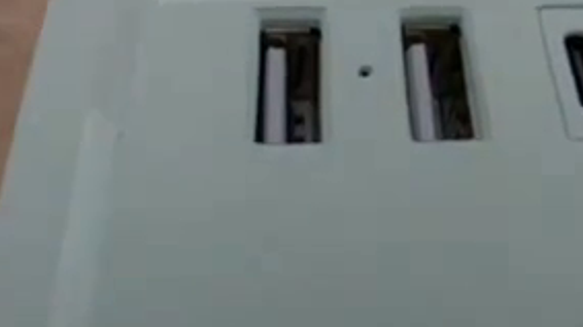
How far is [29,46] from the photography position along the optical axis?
0.534 feet

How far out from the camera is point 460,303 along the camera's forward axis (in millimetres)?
45

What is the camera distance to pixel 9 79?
0.16m

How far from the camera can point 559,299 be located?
44mm

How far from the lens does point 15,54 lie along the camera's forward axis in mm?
162
